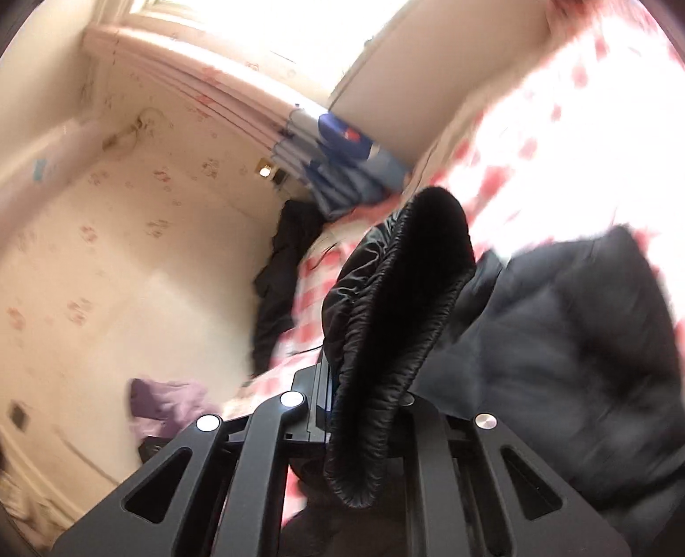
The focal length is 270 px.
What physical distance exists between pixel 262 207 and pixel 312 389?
4.305 ft

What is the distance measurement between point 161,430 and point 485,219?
885 mm

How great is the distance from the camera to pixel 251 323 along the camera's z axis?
3.515 feet

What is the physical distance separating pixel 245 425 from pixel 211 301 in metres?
1.091

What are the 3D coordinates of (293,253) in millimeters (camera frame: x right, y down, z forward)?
(-180, -90, 978)

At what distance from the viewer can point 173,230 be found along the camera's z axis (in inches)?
42.54

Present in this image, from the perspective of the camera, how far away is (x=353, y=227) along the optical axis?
2.825ft

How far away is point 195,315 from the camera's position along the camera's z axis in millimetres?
973

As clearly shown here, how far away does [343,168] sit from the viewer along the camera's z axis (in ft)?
2.883

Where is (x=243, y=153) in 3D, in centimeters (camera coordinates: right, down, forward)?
(-45.6, -57.1, 108.9)

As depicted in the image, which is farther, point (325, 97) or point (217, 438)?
point (325, 97)

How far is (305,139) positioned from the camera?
82.3cm

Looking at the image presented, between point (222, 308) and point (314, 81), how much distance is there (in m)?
0.970

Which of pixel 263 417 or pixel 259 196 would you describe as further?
pixel 259 196

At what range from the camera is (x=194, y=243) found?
3.648ft

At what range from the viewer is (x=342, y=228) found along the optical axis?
0.896 metres

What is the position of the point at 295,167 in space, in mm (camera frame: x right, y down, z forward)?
(-171, -406, 922)

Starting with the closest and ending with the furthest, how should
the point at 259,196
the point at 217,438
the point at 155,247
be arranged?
the point at 217,438, the point at 155,247, the point at 259,196

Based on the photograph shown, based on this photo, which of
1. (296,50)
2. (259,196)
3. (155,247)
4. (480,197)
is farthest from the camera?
(259,196)

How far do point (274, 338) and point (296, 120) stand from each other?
2.382 feet

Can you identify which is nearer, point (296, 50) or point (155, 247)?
point (296, 50)

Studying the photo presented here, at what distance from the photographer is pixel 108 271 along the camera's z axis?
0.833 meters

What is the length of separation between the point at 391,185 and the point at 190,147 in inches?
41.50
